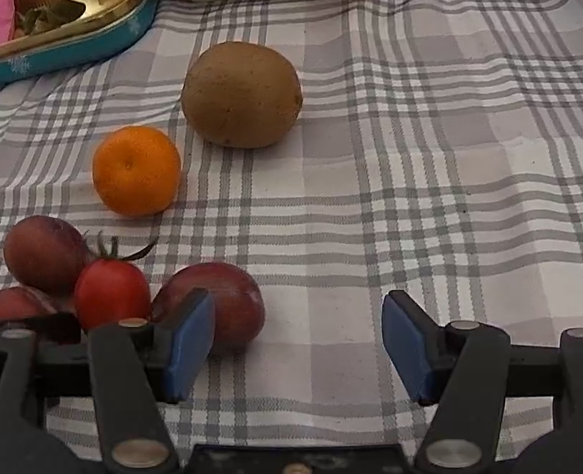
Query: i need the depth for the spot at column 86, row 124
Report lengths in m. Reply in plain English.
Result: Along the camera's viewing axis, the spot at column 86, row 124 is 0.299 meters out.
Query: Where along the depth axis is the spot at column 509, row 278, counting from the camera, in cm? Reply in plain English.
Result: The spot at column 509, row 278 sits 20.7 centimeters from the camera.
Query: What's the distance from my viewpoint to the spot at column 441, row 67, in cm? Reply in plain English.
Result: The spot at column 441, row 67 has a depth from the camera of 28.8 centimeters.
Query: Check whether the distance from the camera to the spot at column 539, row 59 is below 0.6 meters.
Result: yep
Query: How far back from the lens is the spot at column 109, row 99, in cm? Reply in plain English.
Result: From where the picture was taken, the spot at column 109, row 99 is about 30.7 centimeters away.
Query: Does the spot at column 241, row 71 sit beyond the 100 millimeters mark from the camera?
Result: yep
